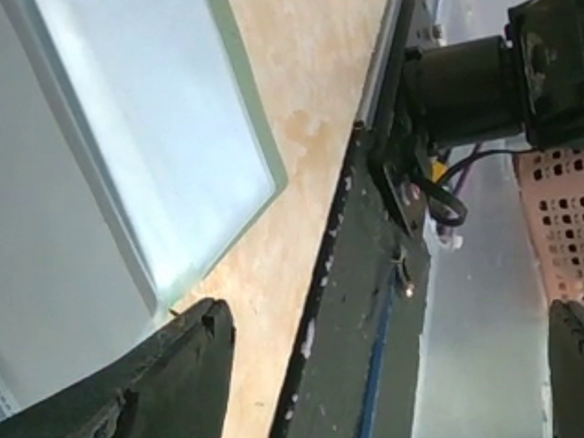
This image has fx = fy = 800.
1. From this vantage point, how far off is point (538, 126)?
44.2 cm.
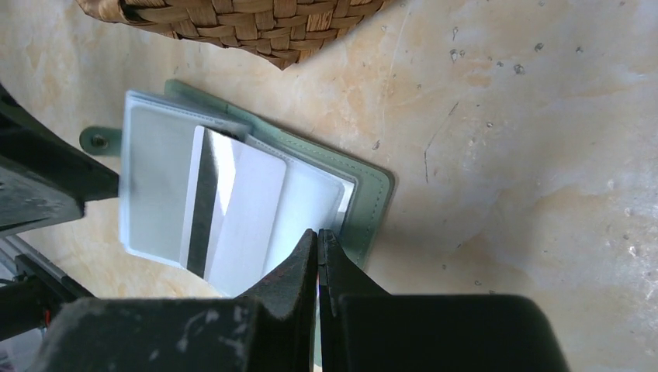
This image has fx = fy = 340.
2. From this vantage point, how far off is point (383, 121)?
13.2 cm.
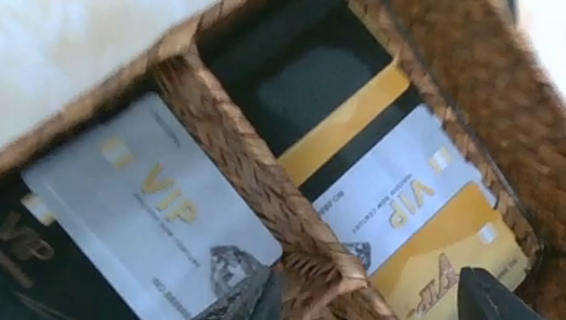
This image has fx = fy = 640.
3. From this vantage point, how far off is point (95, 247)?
25.9 cm.
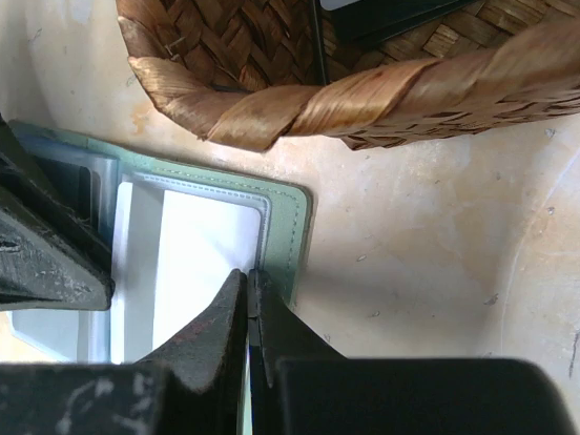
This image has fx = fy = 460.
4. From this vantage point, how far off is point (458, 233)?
12.4 cm.
